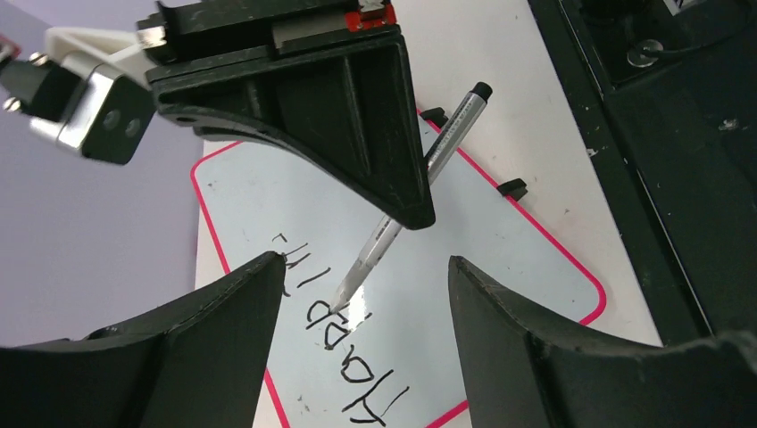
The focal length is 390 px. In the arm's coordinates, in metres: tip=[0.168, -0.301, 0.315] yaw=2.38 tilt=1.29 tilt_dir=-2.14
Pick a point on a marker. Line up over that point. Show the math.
Marker: at (466, 115)
Spot straight below the gripper: (541, 322)
Gap right in the image ≈ 0.034 m (as if seen from straight overhead; perspective puts the point's pixel left of the landing spot)
Gap up in the image ≈ 0.073 m
Image right, in the arm's axes = (cos(yaw), sin(yaw)) = (cos(2.38), sin(2.38)) = (-0.724, 0.690)
Image up, in the arm's axes = (-sin(yaw), cos(yaw)) = (-0.690, -0.724)
Move = gap right × image right + gap up × image up = 0.034 × (-0.724, 0.690) + 0.073 × (-0.690, -0.724) = (-0.075, -0.029) m
Goal = tip + move = (0.168, -0.301) + (-0.075, -0.029) = (0.093, -0.330) m
Distance to move = √((-0.075)² + (-0.029)²) = 0.080 m
Already lined up (within 0.02 m)? 0.080 ≥ 0.02, so no
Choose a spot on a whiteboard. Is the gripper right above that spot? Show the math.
Whiteboard: at (363, 363)
Spot straight below the gripper: (541, 322)
Gap right in the image ≈ -0.122 m
Gap up in the image ≈ -0.039 m
Image right, in the arm's axes = (cos(yaw), sin(yaw)) = (cos(2.38), sin(2.38)) = (-0.724, 0.690)
Image up, in the arm's axes = (-sin(yaw), cos(yaw)) = (-0.690, -0.724)
Move = gap right × image right + gap up × image up = -0.122 × (-0.724, 0.690) + (-0.039) × (-0.690, -0.724) = (0.115, -0.056) m
Goal = tip + move = (0.168, -0.301) + (0.115, -0.056) = (0.283, -0.357) m
Distance to move = √(0.115² + (-0.056)²) = 0.128 m
Lined up (within 0.02 m)? 0.128 ≥ 0.02, so no
